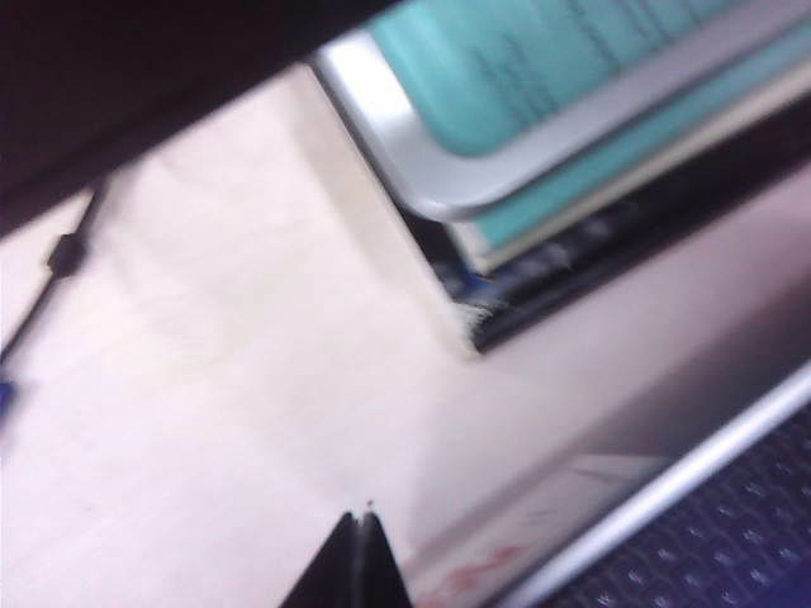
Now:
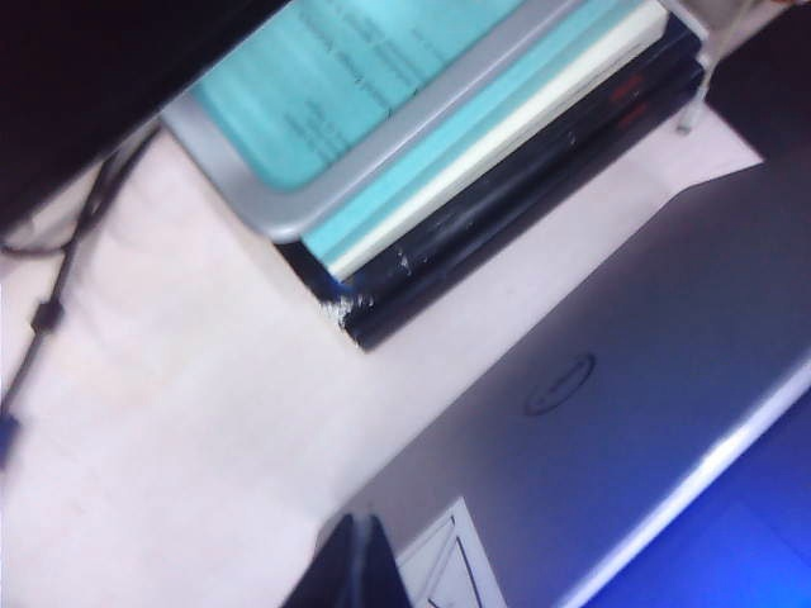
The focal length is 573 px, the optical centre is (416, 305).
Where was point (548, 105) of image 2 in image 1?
[781, 96]
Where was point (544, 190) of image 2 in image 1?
[732, 197]
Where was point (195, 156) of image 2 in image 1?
[343, 84]
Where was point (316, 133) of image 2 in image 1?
[510, 81]
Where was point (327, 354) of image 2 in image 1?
[427, 353]
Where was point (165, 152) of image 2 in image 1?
hidden
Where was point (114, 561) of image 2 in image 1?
[131, 574]
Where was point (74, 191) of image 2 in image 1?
hidden
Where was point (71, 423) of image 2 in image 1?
[87, 395]
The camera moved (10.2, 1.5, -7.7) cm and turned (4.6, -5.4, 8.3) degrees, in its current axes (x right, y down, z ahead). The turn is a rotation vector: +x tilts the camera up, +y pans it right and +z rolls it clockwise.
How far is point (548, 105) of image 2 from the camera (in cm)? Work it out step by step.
Same point in image 1: (781, 96)
Lens distortion: small
With the camera's turn undone = (781, 96) rotated by (-4.6, 5.4, -8.3) degrees = (816, 80)
Shift in x = 816 - 548 = 268 px
Pixels from centre = 816 - 416 = 400 px
Depth = (focal length * move right - pixels from centre * move ahead) / shift = (573 * 10.2 - 400 * (-7.7)) / 268 = (5844.6 - (-3080)) / 268 = 8924.6 / 268 = 33.3 cm
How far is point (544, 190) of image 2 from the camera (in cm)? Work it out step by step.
Same point in image 1: (732, 197)
Lens distortion: small
With the camera's turn undone = (732, 197) rotated by (-4.6, 5.4, -8.3) degrees = (784, 189)
Shift in x = 784 - 544 = 240 px
Pixels from centre = 784 - 416 = 368 px
Depth = (focal length * move right - pixels from centre * move ahead) / shift = (573 * 10.2 - 368 * (-7.7)) / 240 = (5844.6 - (-2833.6)) / 240 = 8678.2 / 240 = 36.2 cm
